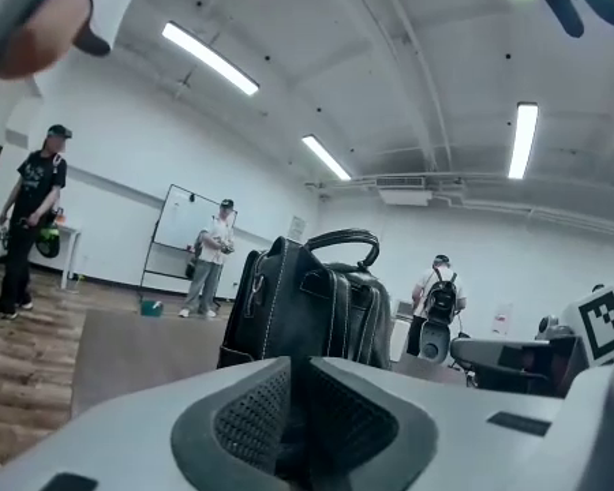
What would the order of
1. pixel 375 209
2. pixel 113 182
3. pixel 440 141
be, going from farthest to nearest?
pixel 375 209 → pixel 440 141 → pixel 113 182

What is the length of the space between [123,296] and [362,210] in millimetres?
4643

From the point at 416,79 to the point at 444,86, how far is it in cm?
33.8

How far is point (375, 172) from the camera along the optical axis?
13.210ft

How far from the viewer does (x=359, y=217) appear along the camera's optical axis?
14.848ft

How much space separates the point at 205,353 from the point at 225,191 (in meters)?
3.31

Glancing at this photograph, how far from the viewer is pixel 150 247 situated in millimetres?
2478

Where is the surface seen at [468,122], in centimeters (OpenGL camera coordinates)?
(213.8, 164.9, -212.3)

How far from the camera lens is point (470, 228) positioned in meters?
3.17

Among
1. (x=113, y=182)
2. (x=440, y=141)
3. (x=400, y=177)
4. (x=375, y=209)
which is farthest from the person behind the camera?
(x=375, y=209)

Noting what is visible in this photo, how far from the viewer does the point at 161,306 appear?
1701 millimetres

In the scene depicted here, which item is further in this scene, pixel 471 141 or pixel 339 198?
pixel 339 198

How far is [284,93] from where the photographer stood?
8.415 feet

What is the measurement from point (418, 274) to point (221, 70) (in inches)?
163.81

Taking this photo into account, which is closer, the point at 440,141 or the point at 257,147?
the point at 440,141

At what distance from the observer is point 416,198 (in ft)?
11.21

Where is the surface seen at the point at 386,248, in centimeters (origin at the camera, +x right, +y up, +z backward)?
(159.9, -6.0, -399.2)

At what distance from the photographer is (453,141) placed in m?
2.54

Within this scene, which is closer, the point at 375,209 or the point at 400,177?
the point at 400,177

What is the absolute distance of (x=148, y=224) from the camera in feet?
8.27

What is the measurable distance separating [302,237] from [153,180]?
3.26 metres

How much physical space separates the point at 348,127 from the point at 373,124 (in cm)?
39.7

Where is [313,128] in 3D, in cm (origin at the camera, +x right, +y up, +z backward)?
(11.4, 196.2, -322.0)
